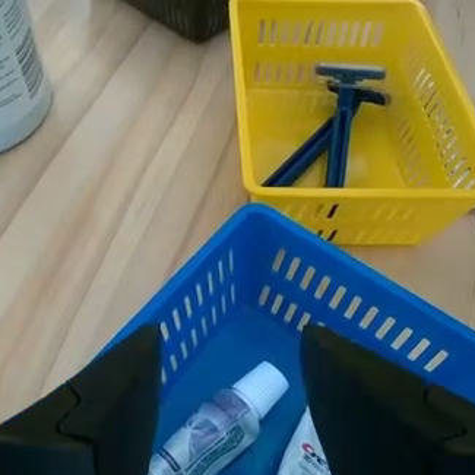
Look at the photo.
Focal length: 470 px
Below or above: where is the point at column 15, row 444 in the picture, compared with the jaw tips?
In the picture, the point at column 15, row 444 is below the jaw tips.
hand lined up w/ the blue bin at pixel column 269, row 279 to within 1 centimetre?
no
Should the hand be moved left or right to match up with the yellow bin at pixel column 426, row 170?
Right, that's it.
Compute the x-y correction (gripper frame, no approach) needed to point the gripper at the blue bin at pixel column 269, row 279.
It's 2.4 centimetres right and 2.1 centimetres down in the gripper's frame.
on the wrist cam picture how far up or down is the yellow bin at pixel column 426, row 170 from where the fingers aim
Move 1.8 centimetres up.
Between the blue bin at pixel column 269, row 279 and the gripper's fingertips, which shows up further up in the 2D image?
The blue bin at pixel column 269, row 279 is further up in the 2D image.
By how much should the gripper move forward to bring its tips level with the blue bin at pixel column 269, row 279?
About 9.7 centimetres along the axis.
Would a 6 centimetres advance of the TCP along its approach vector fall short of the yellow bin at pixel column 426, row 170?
yes
